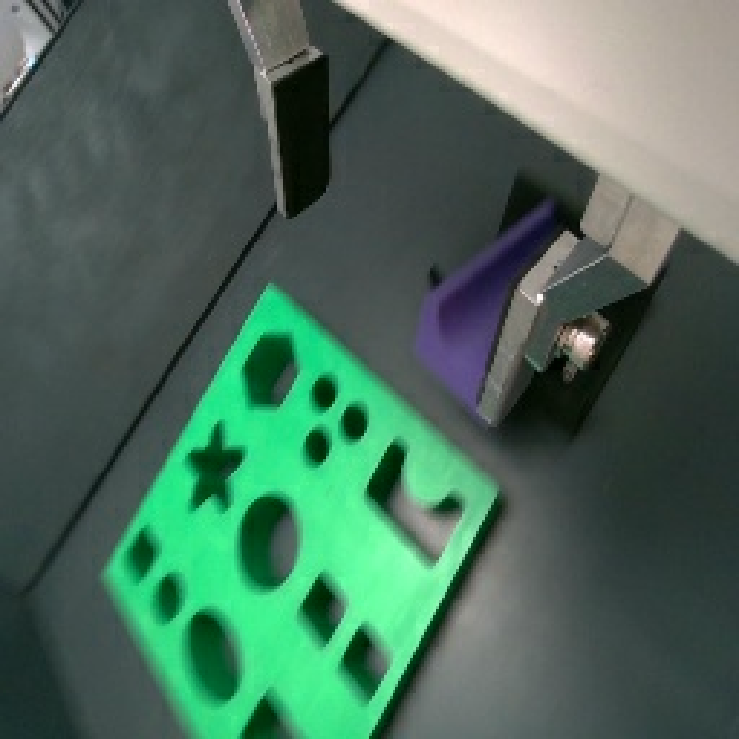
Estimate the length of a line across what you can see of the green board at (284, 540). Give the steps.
Real size ~ 24.0 cm
Edges: (160, 470), (431, 625)
Size in the image = sqrt((431 - 160)**2 + (625 - 470)**2) = 312 px
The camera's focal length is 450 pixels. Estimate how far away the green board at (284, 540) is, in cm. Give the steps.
Depth = focal length * real size / size in the image = 450 * 24.0 / 312 = 34.6 cm
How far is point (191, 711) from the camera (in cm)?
32.2
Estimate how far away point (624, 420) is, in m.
0.322
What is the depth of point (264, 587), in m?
0.340
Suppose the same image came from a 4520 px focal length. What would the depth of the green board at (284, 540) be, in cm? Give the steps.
Depth = focal length * real size / size in the image = 4520 * 24.0 / 312 = 347.7 cm
